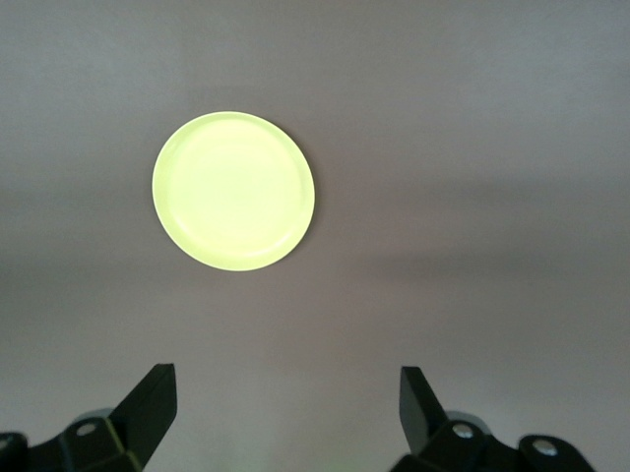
> the yellow plate, width
Answer in cm.
Something like 18.5 centimeters.
